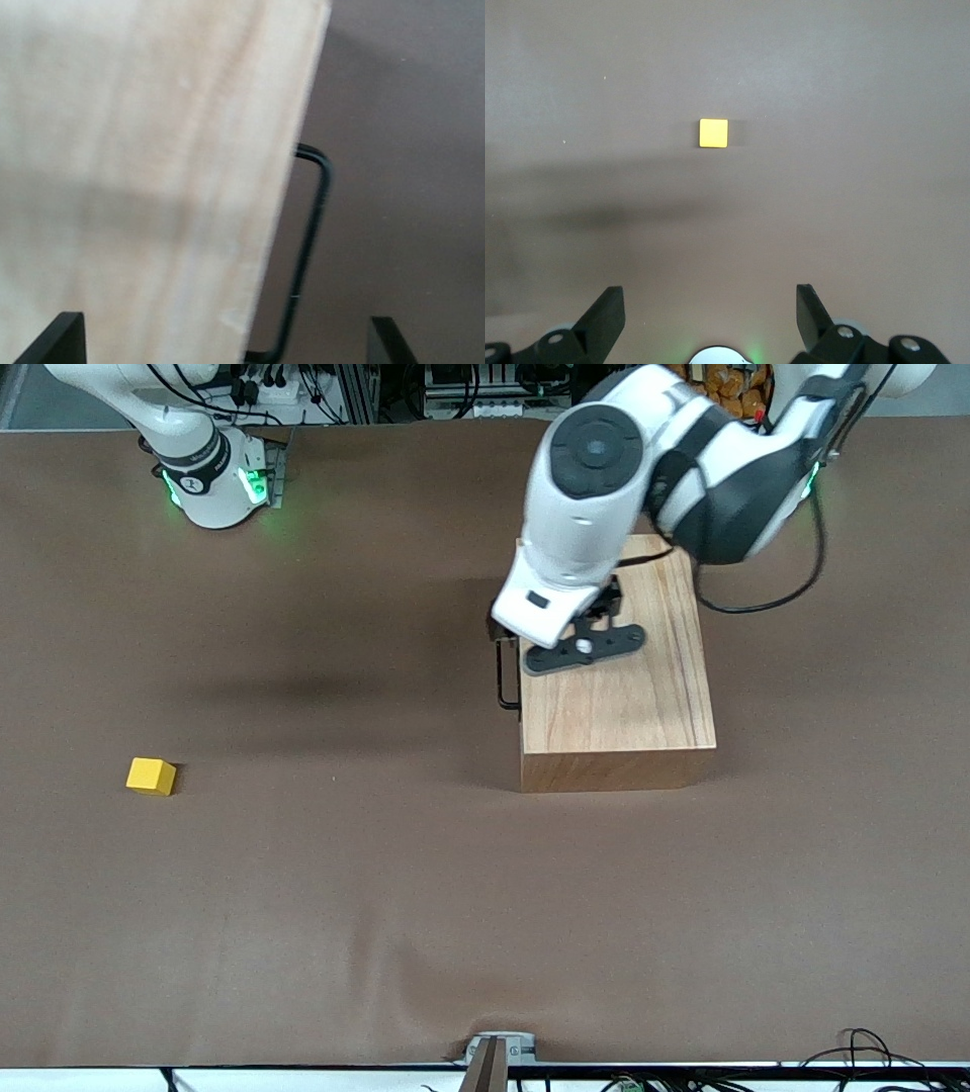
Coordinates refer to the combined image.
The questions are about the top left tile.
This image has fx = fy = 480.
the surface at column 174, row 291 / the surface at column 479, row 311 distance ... 37.8 centimetres
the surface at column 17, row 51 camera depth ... 23.8 centimetres
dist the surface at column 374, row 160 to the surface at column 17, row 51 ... 33.3 centimetres
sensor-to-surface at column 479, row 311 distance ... 50.5 centimetres
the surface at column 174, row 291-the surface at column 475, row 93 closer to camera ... the surface at column 174, row 291
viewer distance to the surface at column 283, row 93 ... 23.9 centimetres
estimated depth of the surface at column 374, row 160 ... 46.4 centimetres
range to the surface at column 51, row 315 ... 28.2 centimetres
